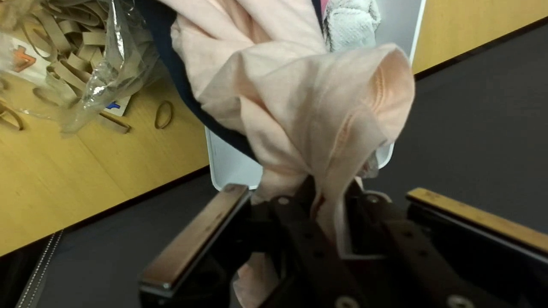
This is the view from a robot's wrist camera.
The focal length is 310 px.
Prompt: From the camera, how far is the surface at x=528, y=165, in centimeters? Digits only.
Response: 46.0

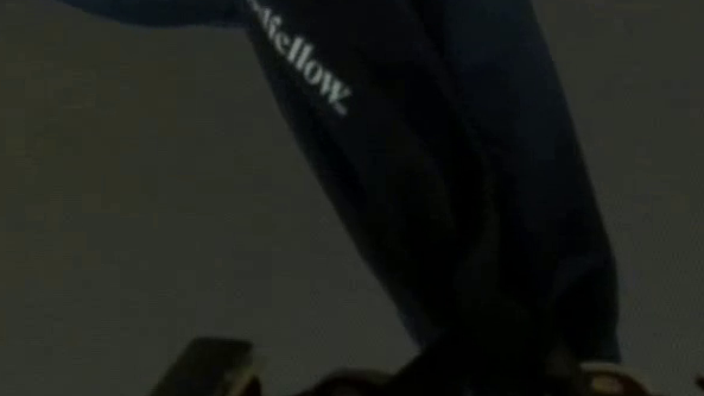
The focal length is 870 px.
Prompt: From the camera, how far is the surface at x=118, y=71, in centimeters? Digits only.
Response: 62.3

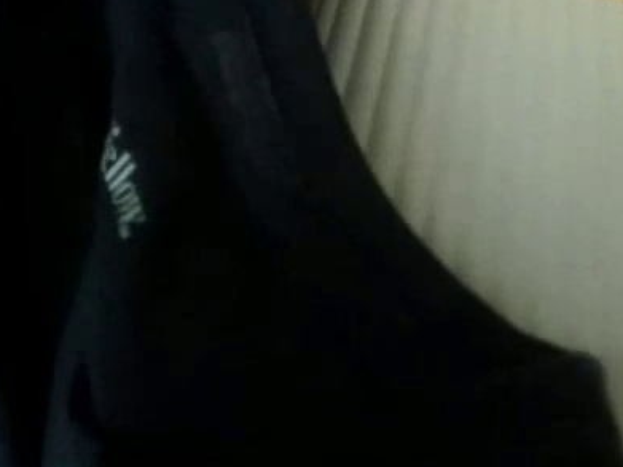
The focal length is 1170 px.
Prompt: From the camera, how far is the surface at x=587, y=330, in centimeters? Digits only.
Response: 19.1

